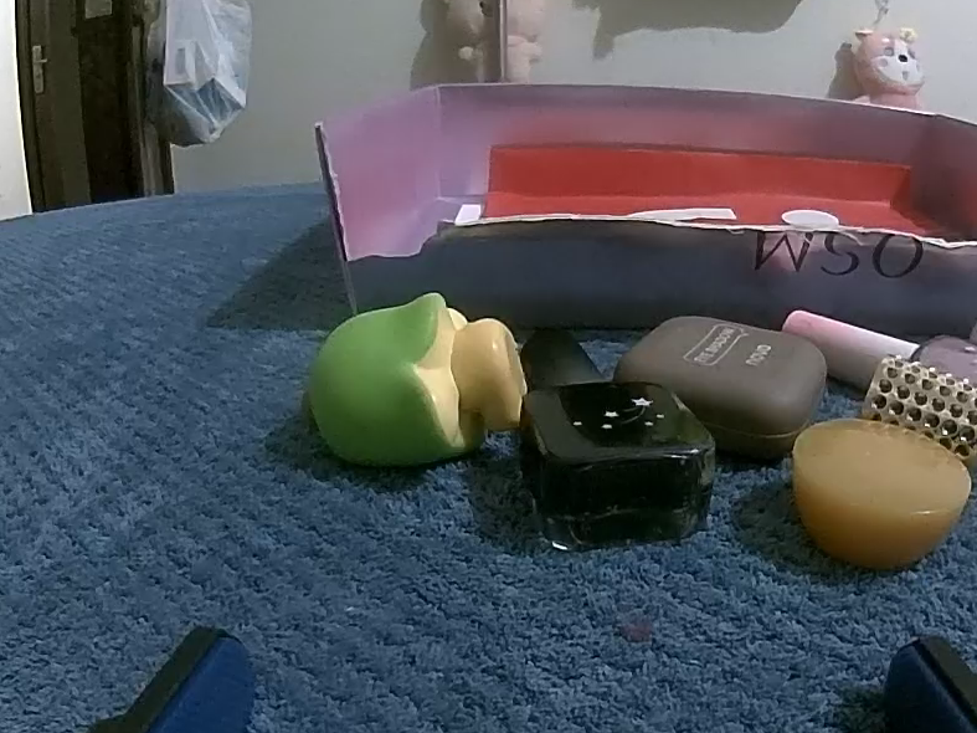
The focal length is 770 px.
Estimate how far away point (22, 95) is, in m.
3.074
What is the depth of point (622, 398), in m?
0.159
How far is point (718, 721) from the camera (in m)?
0.108
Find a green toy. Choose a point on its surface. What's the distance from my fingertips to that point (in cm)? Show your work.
Where the fingertips would meet: pixel (565, 624), depth ≈ 13.1 cm
Green toy: pixel (410, 385), depth ≈ 15.5 cm
Forward = object depth − fingertip depth = 15.5 − 13.1 = 2.4 cm
Right of the fingertips ≈ -3.2 cm
Down from the fingertips ≈ -4.3 cm
Total distance = √(forward² + right² + down²) = √(2.4² + (-3.2)² + (-4.3)²) = 5.9 cm
